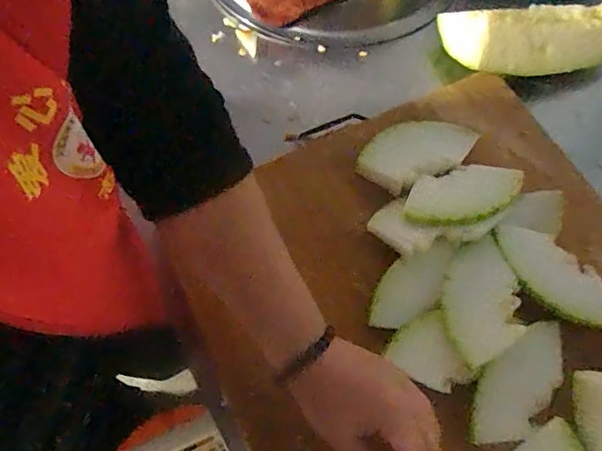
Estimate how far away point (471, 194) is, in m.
0.51
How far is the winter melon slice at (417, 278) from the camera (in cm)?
48.9
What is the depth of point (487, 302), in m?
0.47
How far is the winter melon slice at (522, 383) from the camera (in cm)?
45.2
